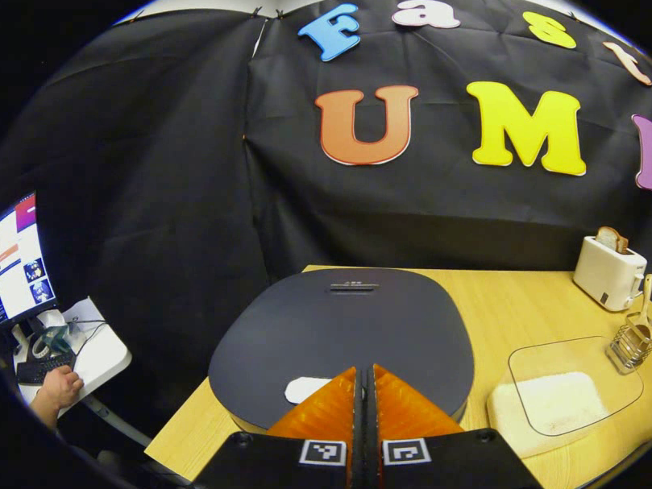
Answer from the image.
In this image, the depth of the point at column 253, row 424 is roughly 10.5 cm.
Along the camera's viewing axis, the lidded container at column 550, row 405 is 16.6 cm out.
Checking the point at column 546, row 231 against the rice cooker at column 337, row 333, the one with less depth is the rice cooker at column 337, row 333.
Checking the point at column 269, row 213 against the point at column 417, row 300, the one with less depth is the point at column 417, row 300.
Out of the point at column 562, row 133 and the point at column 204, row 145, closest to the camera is the point at column 562, row 133.
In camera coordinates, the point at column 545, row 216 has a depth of 49.9 cm.
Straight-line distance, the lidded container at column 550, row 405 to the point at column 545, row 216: 56.3 cm.
